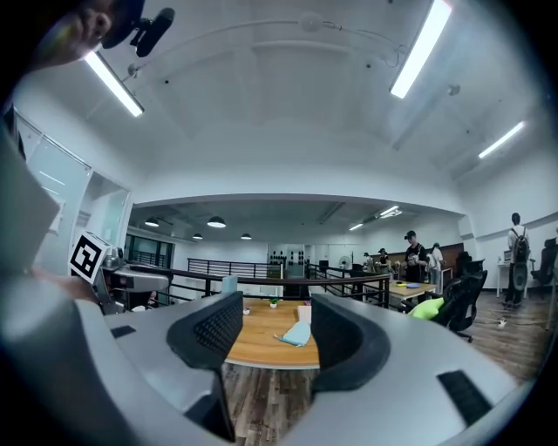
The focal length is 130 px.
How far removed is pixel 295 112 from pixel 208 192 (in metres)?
2.063

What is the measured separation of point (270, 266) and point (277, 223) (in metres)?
2.442

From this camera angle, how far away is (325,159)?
196.3 centimetres

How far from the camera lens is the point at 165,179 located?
195.0 centimetres

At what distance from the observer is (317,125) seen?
2.108m

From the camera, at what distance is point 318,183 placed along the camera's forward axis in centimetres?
183.5

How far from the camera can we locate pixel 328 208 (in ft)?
17.922

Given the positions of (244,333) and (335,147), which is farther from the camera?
(335,147)

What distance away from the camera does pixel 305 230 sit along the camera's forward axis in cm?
662.7

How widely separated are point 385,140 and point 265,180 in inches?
109.20

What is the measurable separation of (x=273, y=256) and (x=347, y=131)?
6.731 meters

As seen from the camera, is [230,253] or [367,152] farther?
[230,253]

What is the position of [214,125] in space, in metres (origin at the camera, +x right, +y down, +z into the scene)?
(-1.279, -2.068, 2.081)

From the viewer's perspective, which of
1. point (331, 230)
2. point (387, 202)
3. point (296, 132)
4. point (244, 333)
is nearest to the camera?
point (244, 333)

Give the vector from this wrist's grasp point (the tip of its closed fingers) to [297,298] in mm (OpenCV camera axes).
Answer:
(244, 829, 1416)

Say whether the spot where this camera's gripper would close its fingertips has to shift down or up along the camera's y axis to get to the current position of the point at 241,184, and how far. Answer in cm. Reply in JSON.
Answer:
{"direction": "up", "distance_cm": 69.7}

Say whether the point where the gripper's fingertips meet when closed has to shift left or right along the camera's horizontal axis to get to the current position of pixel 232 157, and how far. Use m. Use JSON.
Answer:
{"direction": "left", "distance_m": 0.763}

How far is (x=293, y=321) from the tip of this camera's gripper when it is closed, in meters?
1.050

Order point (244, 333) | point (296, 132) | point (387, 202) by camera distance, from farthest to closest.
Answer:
point (296, 132)
point (387, 202)
point (244, 333)

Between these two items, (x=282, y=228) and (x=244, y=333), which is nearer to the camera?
(x=244, y=333)

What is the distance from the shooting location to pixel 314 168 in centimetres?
191.1

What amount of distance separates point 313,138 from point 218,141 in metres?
1.731

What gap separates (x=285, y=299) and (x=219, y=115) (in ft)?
11.094

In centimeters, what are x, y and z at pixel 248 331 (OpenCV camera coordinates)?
(-19.8, 68.6, 72.8)

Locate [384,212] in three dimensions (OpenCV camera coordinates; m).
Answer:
(3.892, -0.586, 4.039)

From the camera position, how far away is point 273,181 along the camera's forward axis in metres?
1.841

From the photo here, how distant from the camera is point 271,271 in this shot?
6.994m
